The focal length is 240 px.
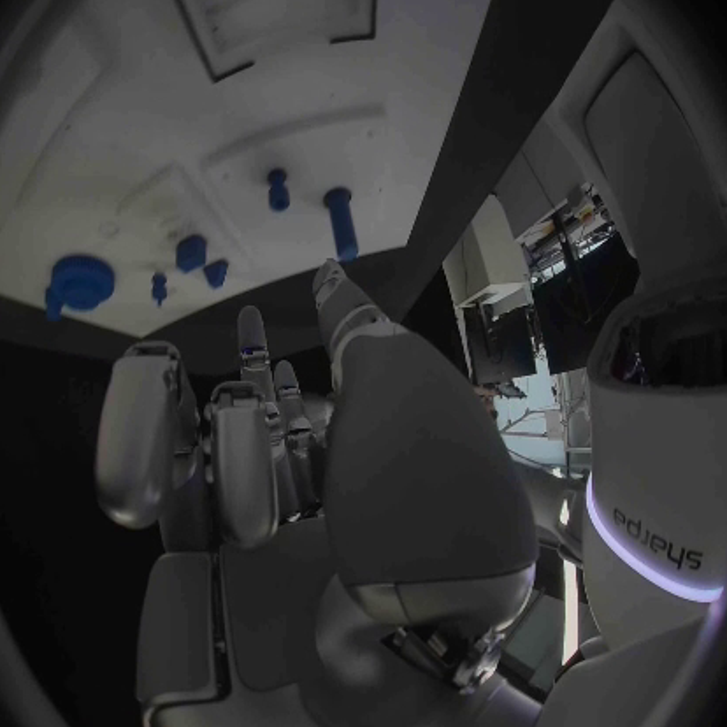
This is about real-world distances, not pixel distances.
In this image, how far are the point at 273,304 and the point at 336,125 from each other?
24.2 cm

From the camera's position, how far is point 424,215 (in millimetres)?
228

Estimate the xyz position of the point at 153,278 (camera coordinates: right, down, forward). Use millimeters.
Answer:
(-180, -63, 148)

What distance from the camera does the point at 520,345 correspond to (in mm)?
1378

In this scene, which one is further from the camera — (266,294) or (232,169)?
(266,294)

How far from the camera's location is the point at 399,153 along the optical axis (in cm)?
14.5

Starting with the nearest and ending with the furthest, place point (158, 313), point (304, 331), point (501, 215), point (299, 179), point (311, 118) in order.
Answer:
point (311, 118), point (299, 179), point (158, 313), point (304, 331), point (501, 215)

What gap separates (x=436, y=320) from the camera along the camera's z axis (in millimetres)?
1344

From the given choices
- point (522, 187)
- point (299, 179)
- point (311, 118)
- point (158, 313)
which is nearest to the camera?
point (311, 118)

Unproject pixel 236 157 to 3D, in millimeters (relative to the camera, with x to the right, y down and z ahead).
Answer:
(-71, -98, 105)

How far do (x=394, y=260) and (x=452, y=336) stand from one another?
3.803ft

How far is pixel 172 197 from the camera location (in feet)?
0.347

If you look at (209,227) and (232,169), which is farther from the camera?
(209,227)

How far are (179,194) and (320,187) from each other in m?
0.097

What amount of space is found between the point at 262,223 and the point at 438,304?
4.320 ft

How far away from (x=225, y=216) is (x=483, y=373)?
174.3 centimetres

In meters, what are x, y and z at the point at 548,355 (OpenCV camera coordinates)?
(0.922, -0.040, 0.979)

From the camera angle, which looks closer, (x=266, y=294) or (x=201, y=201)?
(x=201, y=201)

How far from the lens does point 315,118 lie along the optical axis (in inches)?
4.08

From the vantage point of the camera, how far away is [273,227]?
0.566 feet

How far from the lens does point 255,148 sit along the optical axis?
10.5 cm

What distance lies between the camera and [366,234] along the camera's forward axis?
9.01 inches

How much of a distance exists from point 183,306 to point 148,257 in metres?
0.102
